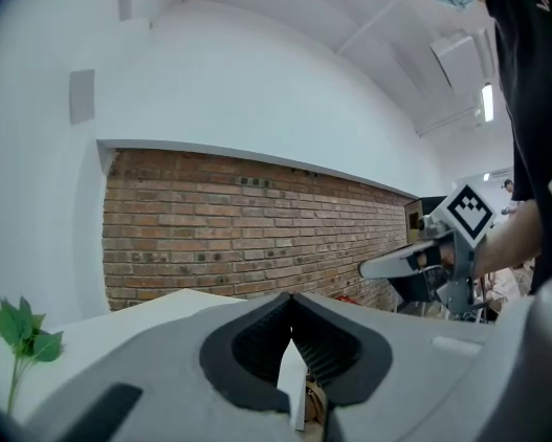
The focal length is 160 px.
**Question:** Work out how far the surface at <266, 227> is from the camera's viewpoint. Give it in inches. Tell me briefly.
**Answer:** It's about 35.5in away.

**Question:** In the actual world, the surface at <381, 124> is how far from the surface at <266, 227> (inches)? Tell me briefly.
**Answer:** Roughly 72.3in.

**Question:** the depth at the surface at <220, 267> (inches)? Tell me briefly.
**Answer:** It's roughly 30.6in from the lens.

